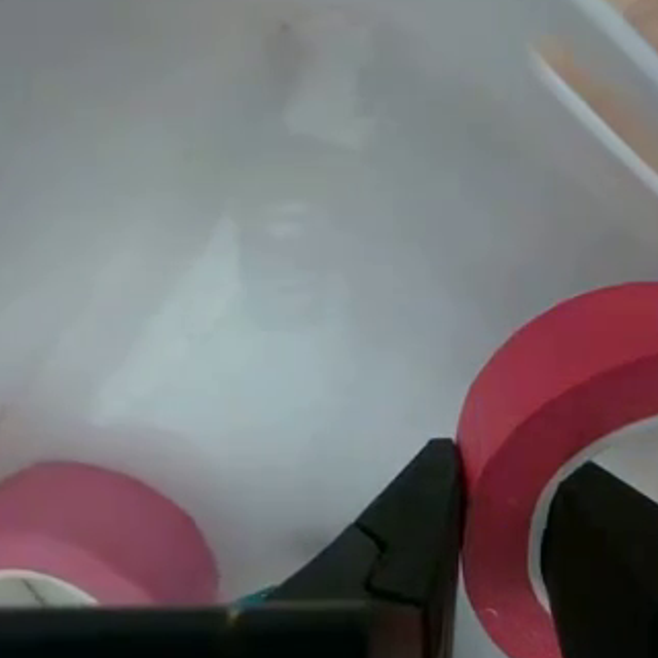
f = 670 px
Q: how much do we shift the wrist sideways to center the fingers on the pink-red roll at (70, 523)
(Unit: cm)
A: 9.0 cm to the left, more or less.
Q: What is the lateral distance, with direction, from the gripper tips to the red tape roll at (642, 350)? (Unit: cm)
A: Something like 1.8 cm to the right.
Q: If I wanted my jaws lined up with the white bin at (194, 202), how far would I slide sideways? (Unit: cm)
A: 6.0 cm to the left.
Q: How far does the TCP still need to travel forward to reach the level of the white bin at (194, 202)? (Unit: cm)
A: 4.4 cm.
Q: Question for the scene: gripper goes 4.3 cm ahead in its facing direction — is the pink-red roll at (70, 523) still beyond it?
A: no
